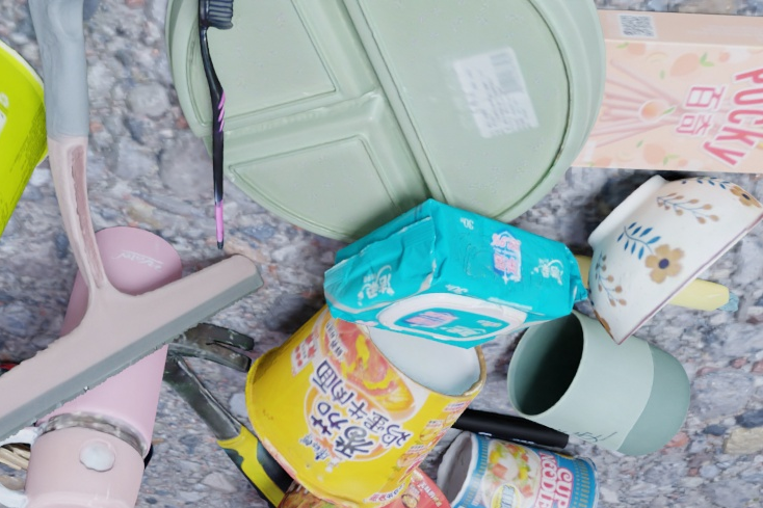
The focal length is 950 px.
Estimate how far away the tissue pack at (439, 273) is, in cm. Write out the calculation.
Opposite edges: (341, 249), (577, 303)
Real span ≈ 14.1 cm
Span in the image = √((577 - 341)² + (303 - 249)²) = 242 px
Depth = focal length · real span / span in the image = 950 · 14.1 / 242 = 55.4 cm
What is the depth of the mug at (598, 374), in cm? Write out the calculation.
Opposite edges: (514, 351), (685, 419)
Real span ≈ 13.3 cm
Span in the image = √((685 - 514)² + (419 - 351)²) = 184 px
Depth = focal length · real span / span in the image = 950 · 13.3 / 184 = 68.7 cm
